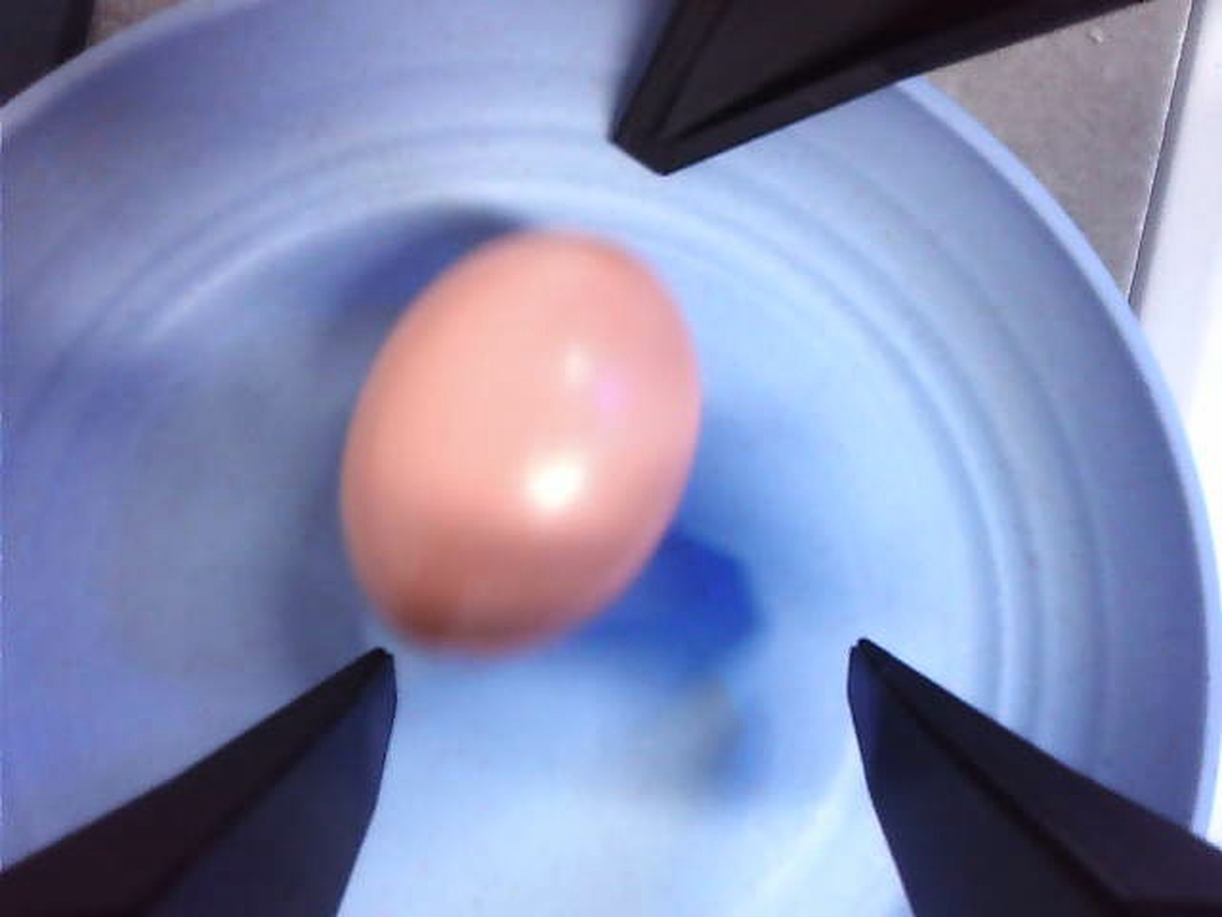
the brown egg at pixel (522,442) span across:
57 mm
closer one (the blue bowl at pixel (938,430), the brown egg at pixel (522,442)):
The brown egg
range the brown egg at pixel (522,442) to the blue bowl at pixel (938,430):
81 mm
